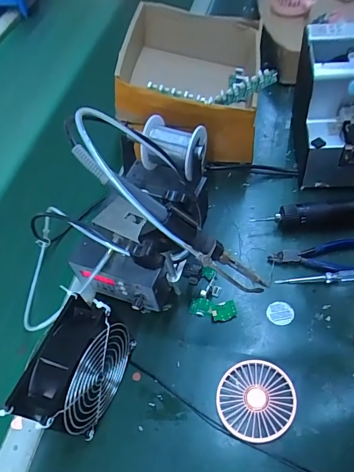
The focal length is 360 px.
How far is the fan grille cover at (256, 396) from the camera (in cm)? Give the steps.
Opposite edges: (256, 359), (256, 444)
True size ≈ 9.5 cm
Size in the image = 444 - 359 = 85 px
Depth = focal length · true size / size in the image = 360 · 9.5 / 85 = 40.2 cm
